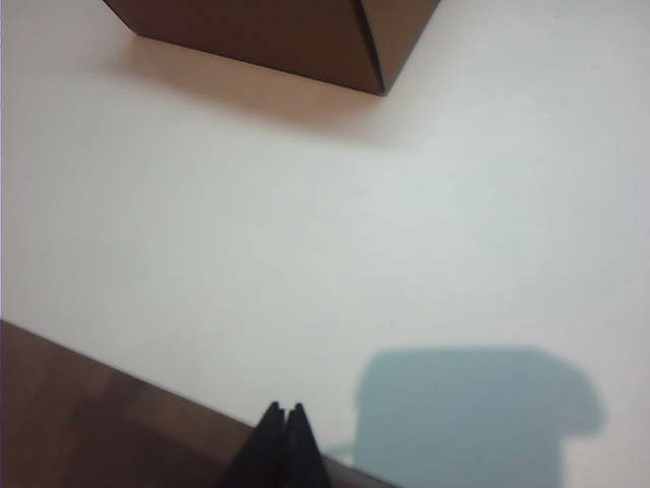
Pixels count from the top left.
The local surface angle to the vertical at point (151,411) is 90 degrees.
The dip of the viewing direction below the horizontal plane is 61 degrees.
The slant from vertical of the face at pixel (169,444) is 89 degrees.
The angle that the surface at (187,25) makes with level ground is 90 degrees.
